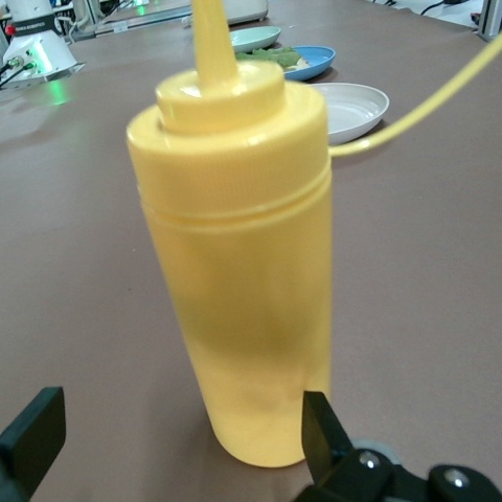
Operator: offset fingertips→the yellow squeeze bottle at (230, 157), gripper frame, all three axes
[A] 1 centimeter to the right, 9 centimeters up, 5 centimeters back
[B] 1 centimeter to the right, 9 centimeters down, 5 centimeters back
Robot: A
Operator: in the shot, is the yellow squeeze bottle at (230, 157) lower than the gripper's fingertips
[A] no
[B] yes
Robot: A
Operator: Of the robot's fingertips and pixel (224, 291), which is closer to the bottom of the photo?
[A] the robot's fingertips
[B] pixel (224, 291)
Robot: A
